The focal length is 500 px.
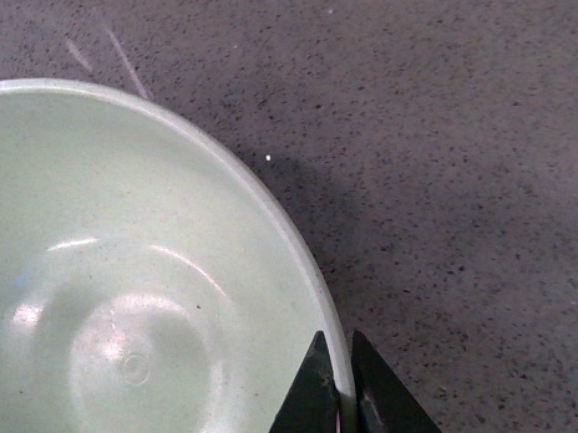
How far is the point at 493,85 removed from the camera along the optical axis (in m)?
0.258

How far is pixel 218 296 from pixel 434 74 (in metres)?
0.185

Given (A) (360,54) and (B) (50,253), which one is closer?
(B) (50,253)

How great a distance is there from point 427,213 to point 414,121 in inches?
2.00

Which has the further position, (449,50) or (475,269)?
(449,50)

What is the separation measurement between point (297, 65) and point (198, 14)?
0.073 m

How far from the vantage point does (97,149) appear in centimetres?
12.1

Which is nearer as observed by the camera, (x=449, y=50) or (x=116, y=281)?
(x=116, y=281)

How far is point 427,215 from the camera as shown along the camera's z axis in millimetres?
239

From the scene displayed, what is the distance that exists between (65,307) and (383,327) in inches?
5.33

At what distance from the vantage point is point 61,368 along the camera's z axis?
0.487 ft

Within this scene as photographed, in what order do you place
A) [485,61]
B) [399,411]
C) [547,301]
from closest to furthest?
[399,411], [547,301], [485,61]

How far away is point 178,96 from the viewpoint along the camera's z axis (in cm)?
28.3

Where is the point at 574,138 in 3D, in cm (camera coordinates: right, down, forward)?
(13.9, -3.8, 24.2)

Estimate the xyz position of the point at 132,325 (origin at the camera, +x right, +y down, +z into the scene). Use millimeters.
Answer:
(-47, 33, 148)

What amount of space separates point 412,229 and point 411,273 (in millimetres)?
21

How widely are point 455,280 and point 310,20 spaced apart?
6.58 inches

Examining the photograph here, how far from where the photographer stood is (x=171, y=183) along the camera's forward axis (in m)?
0.127

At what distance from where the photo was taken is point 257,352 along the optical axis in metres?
0.135

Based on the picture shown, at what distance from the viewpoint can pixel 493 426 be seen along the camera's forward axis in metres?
0.204

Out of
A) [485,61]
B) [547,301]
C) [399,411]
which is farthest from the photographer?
[485,61]

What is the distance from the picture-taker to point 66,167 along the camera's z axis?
5.02 inches

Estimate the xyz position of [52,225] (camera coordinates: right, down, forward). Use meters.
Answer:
(-0.069, 0.003, 0.143)
